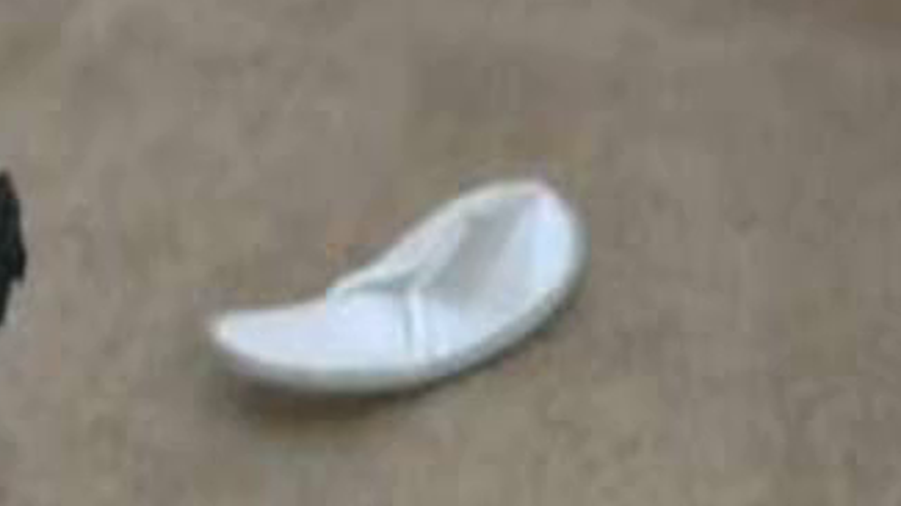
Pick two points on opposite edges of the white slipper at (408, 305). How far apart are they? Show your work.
True size ~ 7.8 cm
Edges: (384, 256), (444, 378)
Size in the image = sqrt((444 - 384)**2 + (378 - 256)**2) = 136 px
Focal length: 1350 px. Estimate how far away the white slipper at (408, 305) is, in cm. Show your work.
Depth = focal length * true size / size in the image = 1350 * 7.8 / 136 = 77.4 cm
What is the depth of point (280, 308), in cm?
83.1
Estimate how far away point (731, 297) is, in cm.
87.1
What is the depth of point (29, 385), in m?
0.759
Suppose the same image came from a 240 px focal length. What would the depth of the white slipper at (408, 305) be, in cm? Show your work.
Depth = focal length * true size / size in the image = 240 * 7.8 / 136 = 13.8 cm
